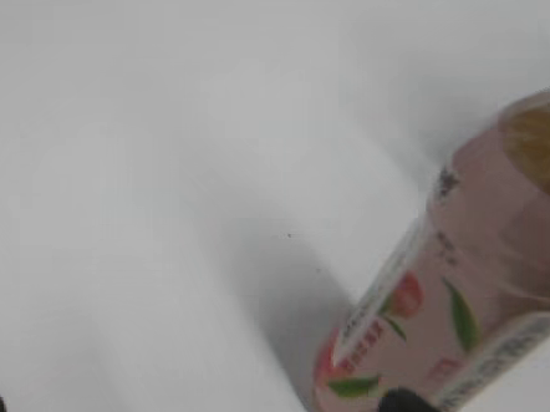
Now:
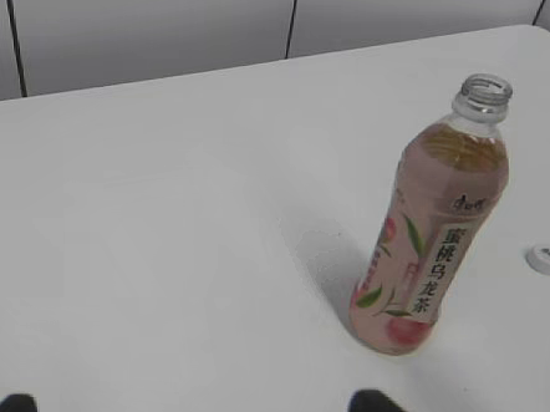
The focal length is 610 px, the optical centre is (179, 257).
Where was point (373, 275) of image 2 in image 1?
[366, 356]
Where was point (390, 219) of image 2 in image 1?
[412, 280]
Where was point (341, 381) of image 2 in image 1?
out of view
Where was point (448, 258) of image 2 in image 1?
[514, 351]
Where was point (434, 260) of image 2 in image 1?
[489, 355]
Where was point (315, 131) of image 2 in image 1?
[244, 58]
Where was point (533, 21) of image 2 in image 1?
out of view
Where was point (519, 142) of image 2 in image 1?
[516, 74]
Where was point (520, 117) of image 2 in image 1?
[512, 36]
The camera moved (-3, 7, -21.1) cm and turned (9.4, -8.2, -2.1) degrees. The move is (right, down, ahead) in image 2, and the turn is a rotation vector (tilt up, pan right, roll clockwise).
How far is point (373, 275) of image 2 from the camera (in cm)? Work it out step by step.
Match in image 1: (366, 356)
Lens distortion: small
With the camera's turn undone = (366, 356) rotated by (-9.4, 8.2, 2.1) degrees = (471, 481)
Disparity in y = 481 - 275 = 206 px
Pixels from centre = 481 - 257 = 224 px
Depth = (focal length * move down - pixels from centre * move ahead) / disparity = (610 * 7 - 224 * (-21.1)) / 206 = (4270 - (-4726.4)) / 206 = 8996.4 / 206 = 43.7 cm
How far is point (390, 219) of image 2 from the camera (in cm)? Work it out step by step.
Match in image 1: (412, 280)
Lens distortion: small
With the camera's turn undone = (412, 280) rotated by (-9.4, 8.2, 2.1) degrees = (522, 398)
Disparity in y = 398 - 219 = 179 px
Pixels from centre = 398 - 257 = 141 px
Depth = (focal length * move down - pixels from centre * move ahead) / disparity = (610 * 7 - 141 * (-21.1)) / 179 = (4270 - (-2975.1)) / 179 = 7245.1 / 179 = 40.5 cm
